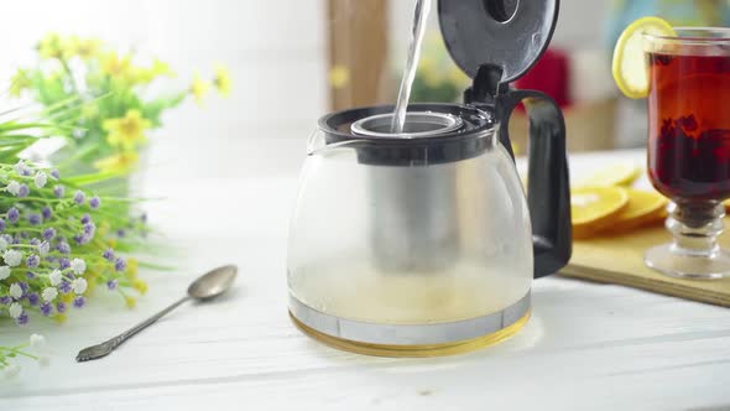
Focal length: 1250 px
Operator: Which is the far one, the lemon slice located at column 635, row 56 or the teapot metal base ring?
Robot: lemon slice
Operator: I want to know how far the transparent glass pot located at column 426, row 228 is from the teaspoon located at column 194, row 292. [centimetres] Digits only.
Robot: 18.0
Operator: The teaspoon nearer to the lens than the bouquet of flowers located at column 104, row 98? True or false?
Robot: True.
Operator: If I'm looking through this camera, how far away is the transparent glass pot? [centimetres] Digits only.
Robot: 68.1
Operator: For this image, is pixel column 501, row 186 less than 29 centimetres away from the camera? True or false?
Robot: False.
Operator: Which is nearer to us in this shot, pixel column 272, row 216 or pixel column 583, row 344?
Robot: pixel column 583, row 344
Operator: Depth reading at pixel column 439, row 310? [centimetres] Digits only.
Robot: 68.7
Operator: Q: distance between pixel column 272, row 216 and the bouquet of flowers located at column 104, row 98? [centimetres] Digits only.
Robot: 15.5
